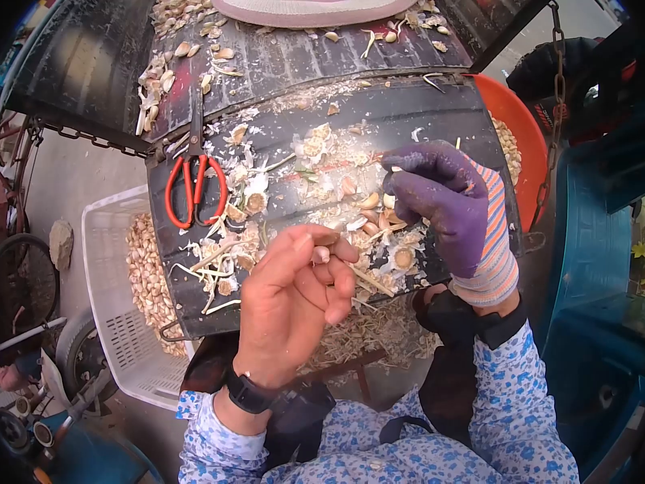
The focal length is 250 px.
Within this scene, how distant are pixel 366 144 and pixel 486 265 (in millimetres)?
211

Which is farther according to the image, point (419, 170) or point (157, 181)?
point (157, 181)

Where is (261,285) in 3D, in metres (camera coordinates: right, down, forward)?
(-0.043, 0.031, 0.169)

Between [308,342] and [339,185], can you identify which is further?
[339,185]

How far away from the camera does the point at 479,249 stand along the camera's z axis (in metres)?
0.140

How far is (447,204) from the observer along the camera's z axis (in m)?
0.144

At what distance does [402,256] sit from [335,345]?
1.617 feet

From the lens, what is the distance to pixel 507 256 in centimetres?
14.5

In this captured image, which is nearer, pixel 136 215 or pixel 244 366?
pixel 244 366

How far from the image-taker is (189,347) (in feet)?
1.343

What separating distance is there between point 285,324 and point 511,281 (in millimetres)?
176

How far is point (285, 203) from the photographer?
0.296 metres

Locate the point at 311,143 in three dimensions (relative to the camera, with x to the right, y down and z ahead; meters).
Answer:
(-0.014, -0.119, 0.284)

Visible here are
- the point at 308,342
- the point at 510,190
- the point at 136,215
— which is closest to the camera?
the point at 308,342

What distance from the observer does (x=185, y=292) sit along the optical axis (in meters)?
0.313

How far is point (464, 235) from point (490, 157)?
0.238 metres

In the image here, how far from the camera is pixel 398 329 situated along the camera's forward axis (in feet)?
2.270

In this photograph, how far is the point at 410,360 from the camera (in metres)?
0.699

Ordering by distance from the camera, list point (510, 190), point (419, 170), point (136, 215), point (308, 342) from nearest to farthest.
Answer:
point (419, 170), point (308, 342), point (510, 190), point (136, 215)

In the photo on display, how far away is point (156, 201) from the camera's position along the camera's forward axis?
307mm

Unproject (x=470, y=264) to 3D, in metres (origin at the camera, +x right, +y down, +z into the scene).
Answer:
(0.101, 0.015, 0.147)

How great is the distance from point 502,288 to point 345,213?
197 mm

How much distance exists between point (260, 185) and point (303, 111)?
0.368 feet
